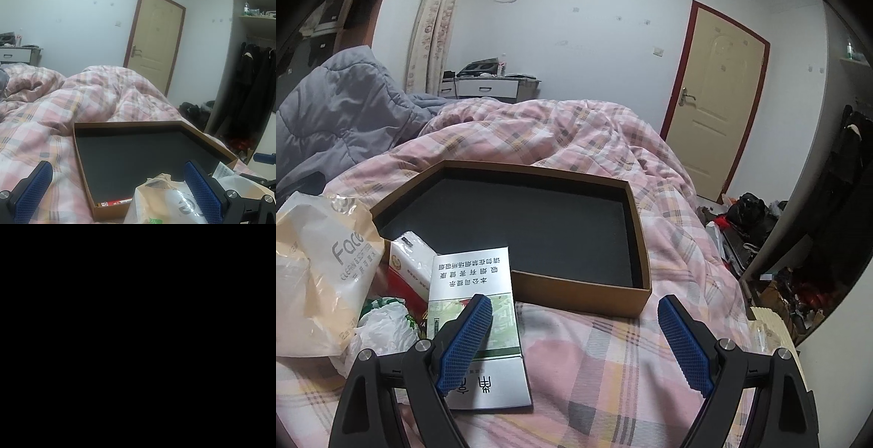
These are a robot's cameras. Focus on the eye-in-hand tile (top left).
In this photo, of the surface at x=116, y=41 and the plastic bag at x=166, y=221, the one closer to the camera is the plastic bag at x=166, y=221.
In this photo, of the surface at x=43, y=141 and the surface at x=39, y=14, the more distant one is the surface at x=39, y=14.
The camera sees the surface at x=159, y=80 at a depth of 2.62 m.
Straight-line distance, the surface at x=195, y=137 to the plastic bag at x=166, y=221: 0.35 m.
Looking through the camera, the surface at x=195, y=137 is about 0.42 m away.
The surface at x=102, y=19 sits 1.88 m from the camera.
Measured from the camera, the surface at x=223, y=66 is 1.77 m away.
